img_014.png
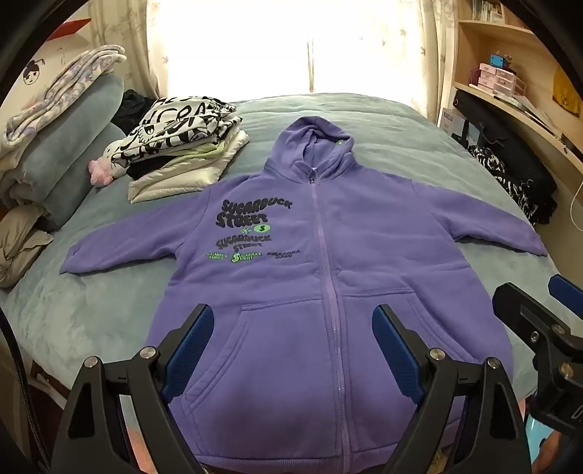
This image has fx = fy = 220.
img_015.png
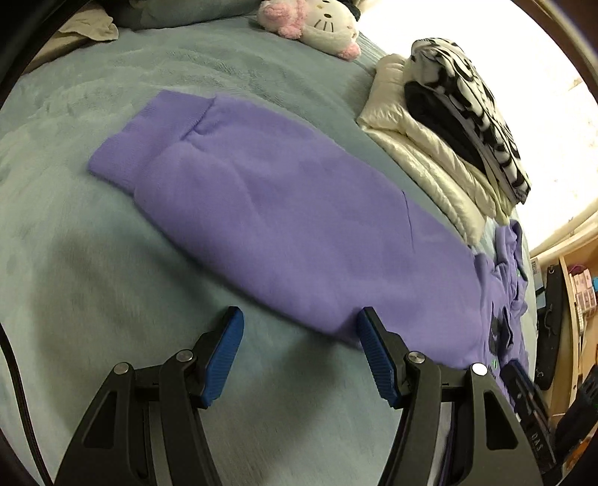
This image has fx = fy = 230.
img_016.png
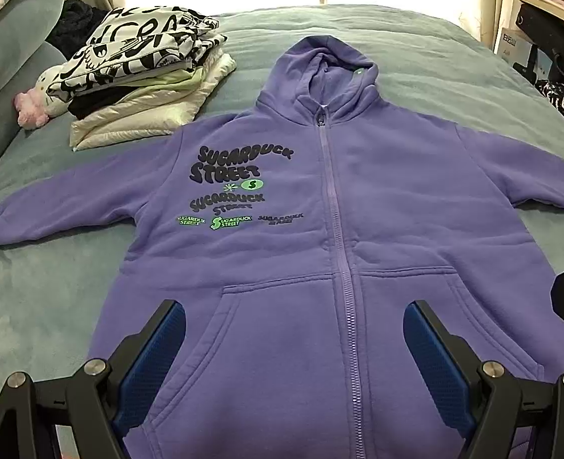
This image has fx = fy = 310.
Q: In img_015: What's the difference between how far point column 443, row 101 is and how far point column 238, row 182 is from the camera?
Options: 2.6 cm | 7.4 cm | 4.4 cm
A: 7.4 cm
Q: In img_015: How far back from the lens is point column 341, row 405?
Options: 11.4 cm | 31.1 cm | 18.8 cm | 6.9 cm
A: 11.4 cm
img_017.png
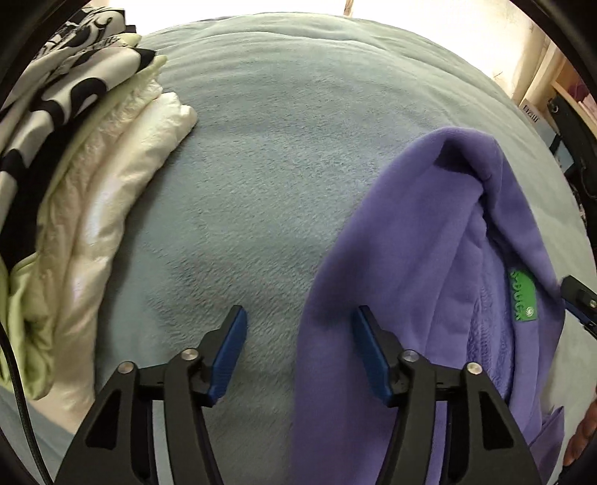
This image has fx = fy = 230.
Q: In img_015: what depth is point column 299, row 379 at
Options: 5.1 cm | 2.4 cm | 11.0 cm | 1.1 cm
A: 11.0 cm
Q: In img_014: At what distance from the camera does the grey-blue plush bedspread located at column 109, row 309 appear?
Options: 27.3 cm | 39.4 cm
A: 27.3 cm
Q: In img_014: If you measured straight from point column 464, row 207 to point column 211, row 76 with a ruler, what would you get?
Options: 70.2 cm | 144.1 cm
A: 144.1 cm
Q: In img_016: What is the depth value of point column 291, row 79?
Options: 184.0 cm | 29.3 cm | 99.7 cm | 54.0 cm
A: 54.0 cm
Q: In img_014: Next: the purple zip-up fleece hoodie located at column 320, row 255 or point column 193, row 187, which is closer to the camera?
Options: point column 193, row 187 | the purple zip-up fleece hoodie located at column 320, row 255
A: the purple zip-up fleece hoodie located at column 320, row 255
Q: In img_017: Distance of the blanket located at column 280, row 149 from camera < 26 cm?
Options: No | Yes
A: Yes
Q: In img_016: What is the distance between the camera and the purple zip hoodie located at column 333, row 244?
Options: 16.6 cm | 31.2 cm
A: 31.2 cm
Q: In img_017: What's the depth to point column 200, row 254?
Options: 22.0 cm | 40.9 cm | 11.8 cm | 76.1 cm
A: 11.8 cm
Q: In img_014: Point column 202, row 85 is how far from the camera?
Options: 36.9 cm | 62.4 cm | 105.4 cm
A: 105.4 cm
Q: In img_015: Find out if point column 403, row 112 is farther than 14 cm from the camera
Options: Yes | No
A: Yes
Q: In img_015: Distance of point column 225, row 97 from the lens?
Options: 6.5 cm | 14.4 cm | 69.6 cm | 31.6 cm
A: 14.4 cm
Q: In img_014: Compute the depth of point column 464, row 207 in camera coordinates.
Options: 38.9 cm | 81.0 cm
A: 38.9 cm
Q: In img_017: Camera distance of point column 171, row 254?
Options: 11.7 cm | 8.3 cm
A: 11.7 cm
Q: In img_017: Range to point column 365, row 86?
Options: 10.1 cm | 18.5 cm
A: 18.5 cm
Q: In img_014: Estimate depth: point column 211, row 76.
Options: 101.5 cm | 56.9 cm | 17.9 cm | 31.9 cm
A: 101.5 cm
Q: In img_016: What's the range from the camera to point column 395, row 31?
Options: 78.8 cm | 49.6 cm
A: 78.8 cm
